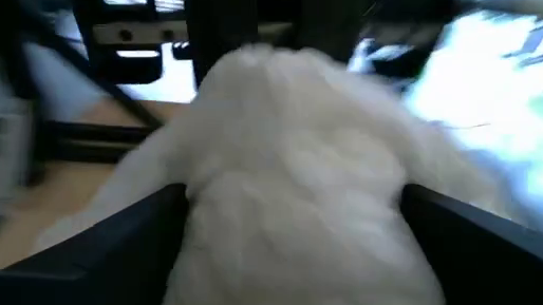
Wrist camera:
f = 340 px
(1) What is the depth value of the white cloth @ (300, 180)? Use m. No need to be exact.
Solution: 0.09 m or so.
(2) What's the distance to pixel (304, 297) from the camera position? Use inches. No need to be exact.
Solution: It's about 3 in away.
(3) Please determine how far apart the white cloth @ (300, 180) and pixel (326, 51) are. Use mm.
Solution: My estimate is 89 mm.
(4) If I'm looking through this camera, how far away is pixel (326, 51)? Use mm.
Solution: 156 mm.
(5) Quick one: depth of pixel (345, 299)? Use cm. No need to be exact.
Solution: The depth is 8 cm.
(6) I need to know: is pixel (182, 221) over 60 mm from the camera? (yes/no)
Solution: yes
